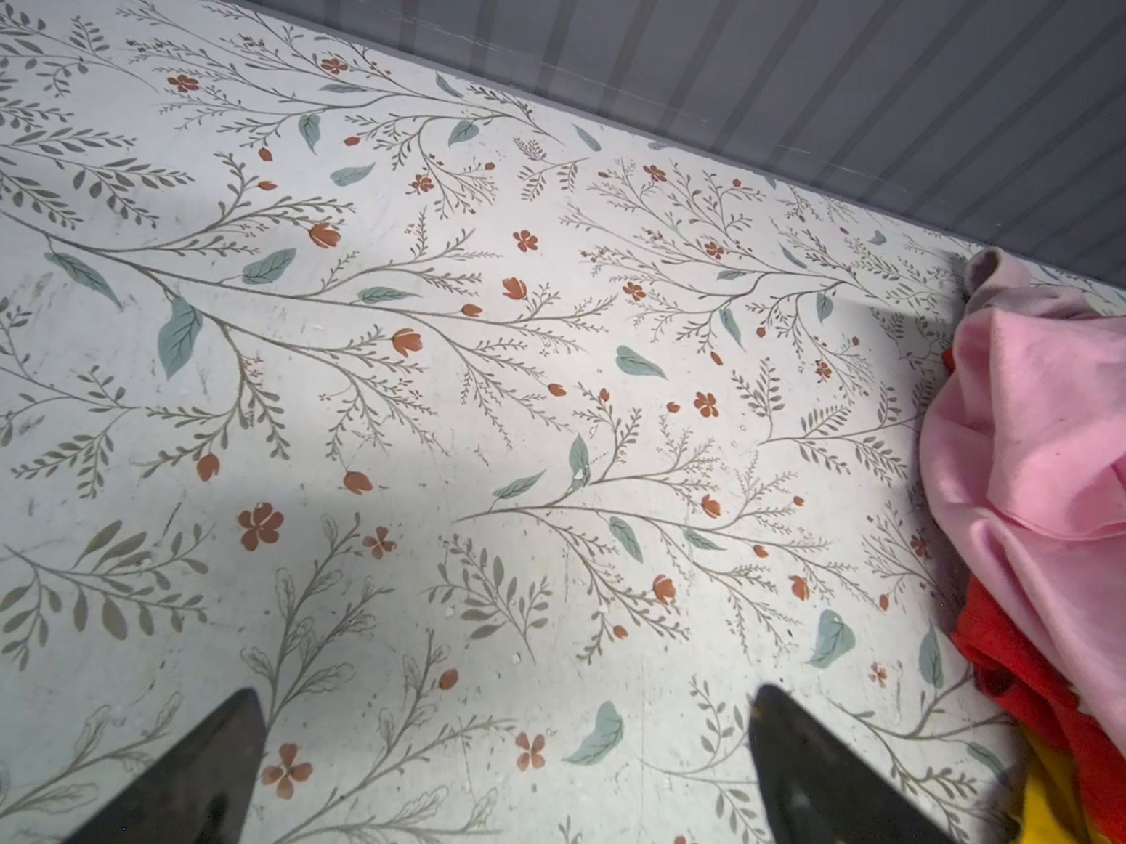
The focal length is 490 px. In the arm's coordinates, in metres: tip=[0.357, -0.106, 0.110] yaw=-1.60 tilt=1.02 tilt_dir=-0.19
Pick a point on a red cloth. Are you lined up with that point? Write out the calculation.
Red cloth: at (1015, 676)
Spot straight below the gripper: (431, 733)
Gap right in the picture: about 0.279 m
Gap up in the picture: about 0.020 m
Picture right, in the arm's axes = (cos(yaw), sin(yaw)) = (cos(-1.60), sin(-1.60)) = (-0.029, -1.000)
Picture up, in the arm's axes = (-sin(yaw), cos(yaw)) = (1.000, -0.029)
Move = gap right * picture right + gap up * picture up = 0.279 * (-0.029, -1.000) + 0.020 * (1.000, -0.029) = (0.012, -0.280) m
New position = tip + move = (0.357, -0.106) + (0.012, -0.280) = (0.369, -0.386) m
Length of the move = sqrt(0.012^2 + (-0.280)^2) = 0.280 m
Lined up (within 0.02 m)? 0.280 >= 0.02, so no
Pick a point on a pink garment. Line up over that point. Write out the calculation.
Pink garment: at (1064, 419)
Spot straight below the gripper: (431, 733)
Gap right in the picture: about 0.306 m
Gap up in the picture: about 0.127 m
Picture right, in the arm's axes = (cos(yaw), sin(yaw)) = (cos(-1.60), sin(-1.60)) = (-0.029, -1.000)
Picture up, in the arm's axes = (-sin(yaw), cos(yaw)) = (1.000, -0.029)
Move = gap right * picture right + gap up * picture up = 0.306 * (-0.029, -1.000) + 0.127 * (1.000, -0.029) = (0.118, -0.310) m
New position = tip + move = (0.357, -0.106) + (0.118, -0.310) = (0.475, -0.416) m
Length of the move = sqrt(0.118^2 + (-0.310)^2) = 0.332 m
Already lined up (within 0.02 m)? 0.332 >= 0.02, so no
